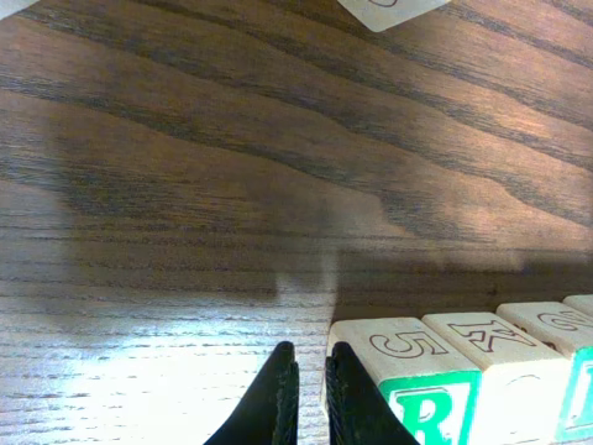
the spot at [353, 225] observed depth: 113 millimeters
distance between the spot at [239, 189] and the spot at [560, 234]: 112 millimeters
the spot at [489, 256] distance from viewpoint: 129 millimeters
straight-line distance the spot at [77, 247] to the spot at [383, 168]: 80 millimeters
